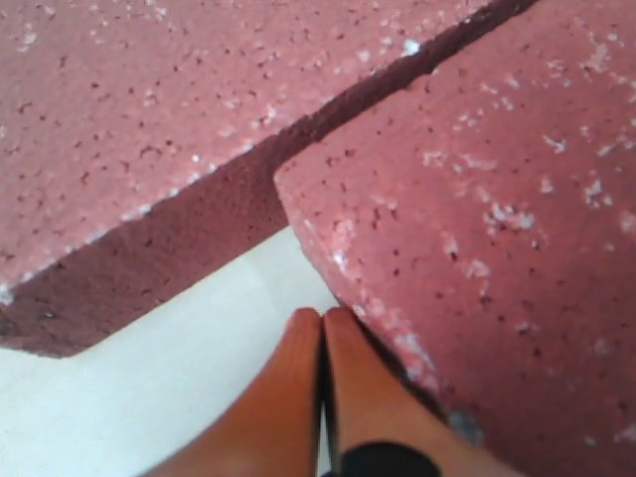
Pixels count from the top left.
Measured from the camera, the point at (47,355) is 5 in away.
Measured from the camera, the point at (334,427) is 3 in away.
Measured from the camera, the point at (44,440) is 5 in away.
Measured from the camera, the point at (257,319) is 6 in away.
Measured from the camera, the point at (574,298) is 4 in away.
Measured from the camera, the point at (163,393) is 5 in away.
